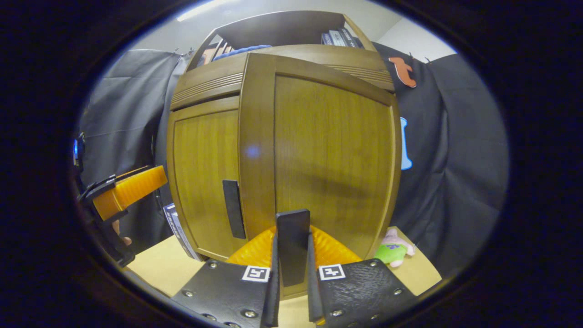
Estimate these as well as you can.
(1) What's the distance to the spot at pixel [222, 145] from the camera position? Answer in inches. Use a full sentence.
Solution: The spot at pixel [222, 145] appears at a camera distance of 10.7 inches.
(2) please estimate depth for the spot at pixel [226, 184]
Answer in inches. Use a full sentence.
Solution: The spot at pixel [226, 184] has a depth from the camera of 9.7 inches.
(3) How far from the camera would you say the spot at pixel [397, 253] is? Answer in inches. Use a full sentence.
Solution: From the lens, the spot at pixel [397, 253] is about 12.6 inches away.
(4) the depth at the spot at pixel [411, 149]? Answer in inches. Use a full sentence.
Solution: Looking through the camera, the spot at pixel [411, 149] is about 22.1 inches away.
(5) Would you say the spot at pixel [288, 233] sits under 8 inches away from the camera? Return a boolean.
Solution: true
